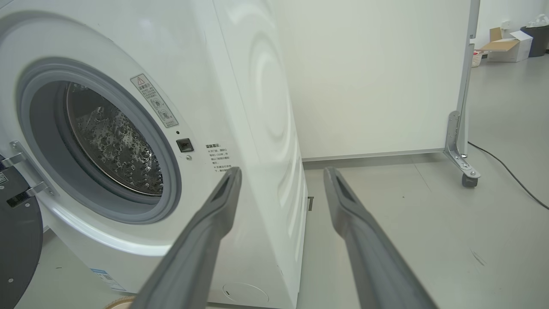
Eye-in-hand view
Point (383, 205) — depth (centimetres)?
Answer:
70.6 centimetres or so.
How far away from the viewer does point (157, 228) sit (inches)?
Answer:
Its depth is about 16.6 inches.
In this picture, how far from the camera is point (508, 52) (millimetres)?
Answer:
I'd say 1794 millimetres.
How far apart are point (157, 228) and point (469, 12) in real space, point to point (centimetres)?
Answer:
97.6 centimetres
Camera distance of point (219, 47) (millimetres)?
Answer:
Maybe 242 millimetres.
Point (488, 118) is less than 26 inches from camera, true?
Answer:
Nope.
